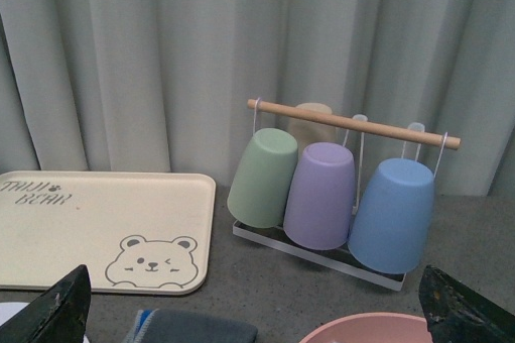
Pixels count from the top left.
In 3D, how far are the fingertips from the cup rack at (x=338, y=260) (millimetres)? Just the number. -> 429
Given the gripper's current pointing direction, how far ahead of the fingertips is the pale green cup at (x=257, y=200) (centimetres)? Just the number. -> 33.6
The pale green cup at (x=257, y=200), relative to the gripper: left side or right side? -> right
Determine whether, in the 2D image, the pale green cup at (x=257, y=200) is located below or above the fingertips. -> above
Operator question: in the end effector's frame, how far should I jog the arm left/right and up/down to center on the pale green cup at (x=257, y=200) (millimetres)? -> 43 to the right and 189 down
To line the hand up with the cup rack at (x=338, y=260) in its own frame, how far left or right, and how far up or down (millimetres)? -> 145 to the right and 260 down
